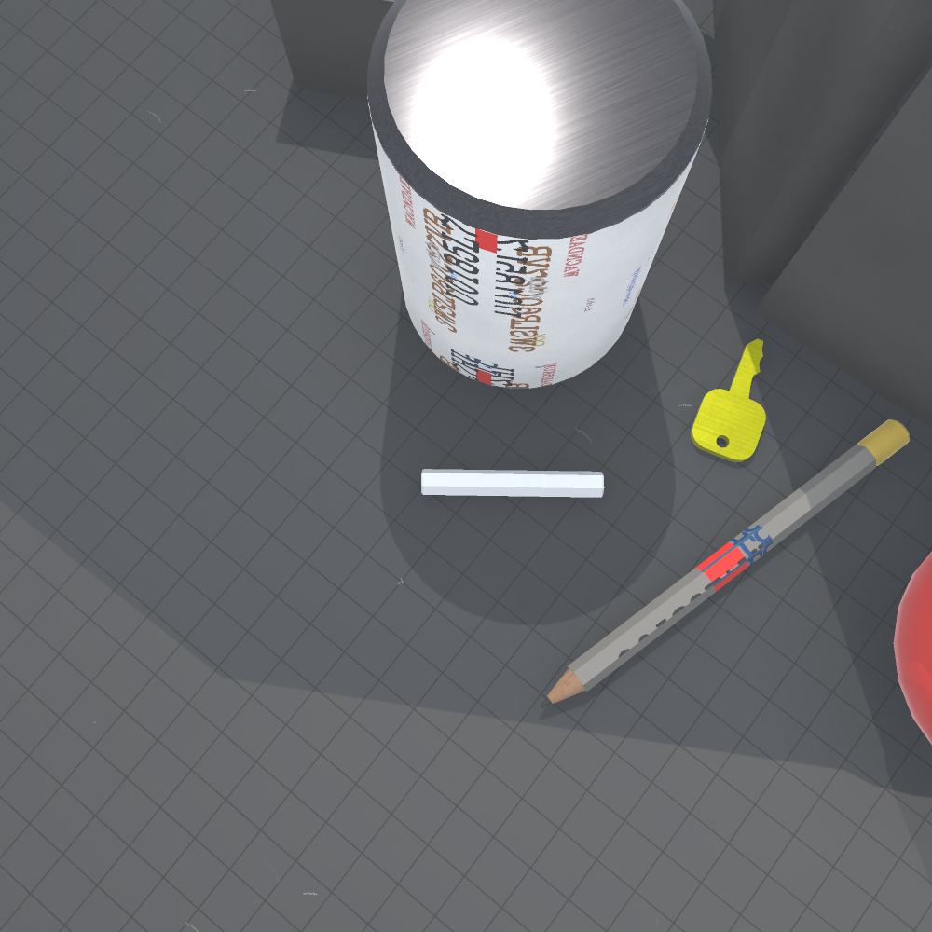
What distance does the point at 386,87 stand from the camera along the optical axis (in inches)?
7.93

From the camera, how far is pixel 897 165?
0.213m

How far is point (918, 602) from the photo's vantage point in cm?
24.4

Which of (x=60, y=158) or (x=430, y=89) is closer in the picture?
(x=430, y=89)

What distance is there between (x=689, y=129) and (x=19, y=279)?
0.222m

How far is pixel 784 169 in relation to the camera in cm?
24.7

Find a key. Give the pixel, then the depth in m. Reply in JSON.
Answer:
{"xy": [732, 413], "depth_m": 0.295}

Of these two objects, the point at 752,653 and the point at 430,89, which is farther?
the point at 752,653

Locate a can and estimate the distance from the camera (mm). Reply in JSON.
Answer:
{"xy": [532, 170], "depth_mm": 197}

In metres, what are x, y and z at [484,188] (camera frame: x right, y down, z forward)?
(0.004, -0.056, 0.196)

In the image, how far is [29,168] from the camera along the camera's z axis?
32.1 cm

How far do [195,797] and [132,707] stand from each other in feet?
0.104

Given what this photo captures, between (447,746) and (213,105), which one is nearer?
(447,746)

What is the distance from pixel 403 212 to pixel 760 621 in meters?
0.159

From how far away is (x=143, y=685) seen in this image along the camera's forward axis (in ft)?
0.924

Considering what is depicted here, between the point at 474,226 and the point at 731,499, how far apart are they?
5.35 inches

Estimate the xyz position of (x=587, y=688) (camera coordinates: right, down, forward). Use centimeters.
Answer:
(3.5, 6.3, 27.4)

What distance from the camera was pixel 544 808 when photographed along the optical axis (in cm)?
27.3

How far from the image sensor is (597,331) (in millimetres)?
265
